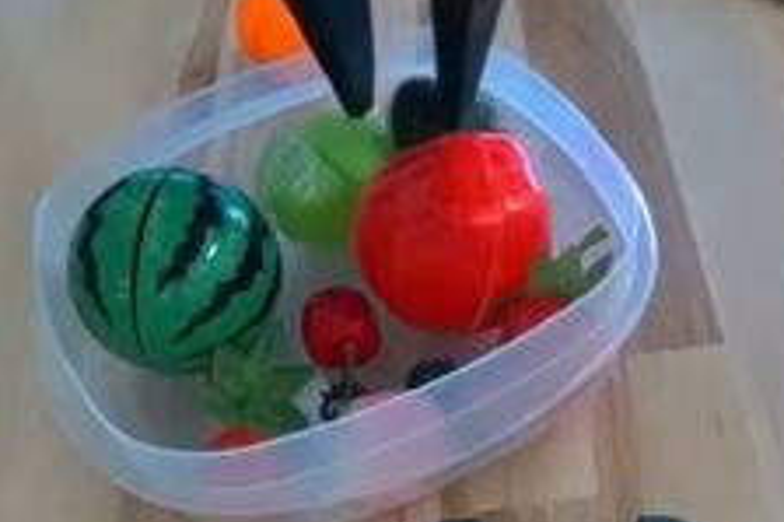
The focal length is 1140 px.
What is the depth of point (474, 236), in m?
0.304
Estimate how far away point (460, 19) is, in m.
0.315
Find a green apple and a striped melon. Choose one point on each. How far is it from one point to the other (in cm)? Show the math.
Green apple: pixel (323, 155), depth: about 33.7 cm
Striped melon: pixel (176, 250), depth: about 30.4 cm
Offset across the image: about 4.7 cm
Depth offset = 33.7 - 30.4 = 3.3 cm
Distance = sqrt(offset across the image^2 + depth offset^2) = sqrt(4.7^2 + 3.3^2) = 5.7 cm
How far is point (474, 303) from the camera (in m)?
0.313
